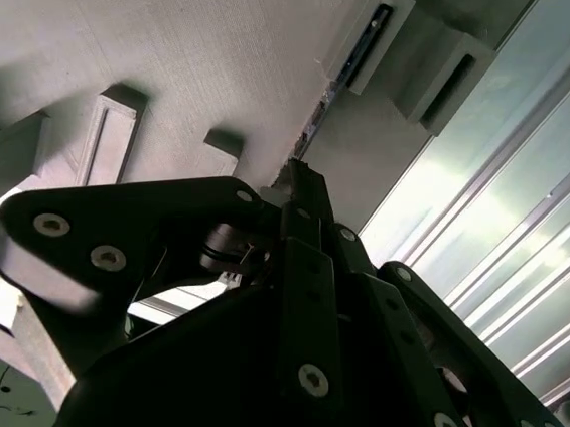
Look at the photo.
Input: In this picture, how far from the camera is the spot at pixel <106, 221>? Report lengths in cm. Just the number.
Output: 8.3
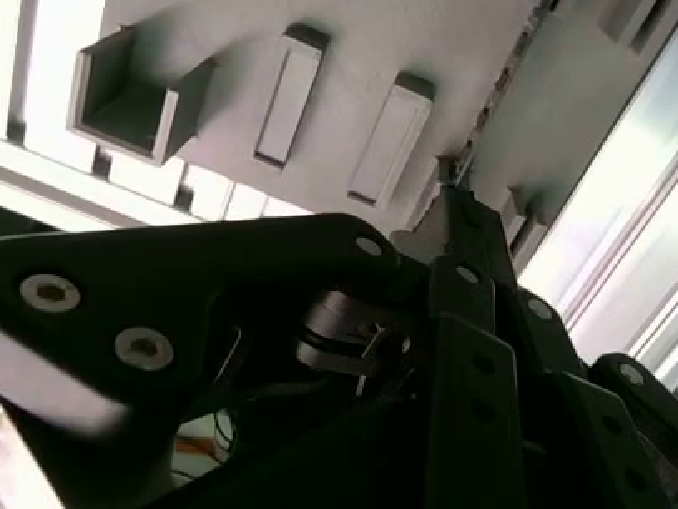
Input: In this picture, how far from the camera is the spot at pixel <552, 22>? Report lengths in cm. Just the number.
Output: 25.0
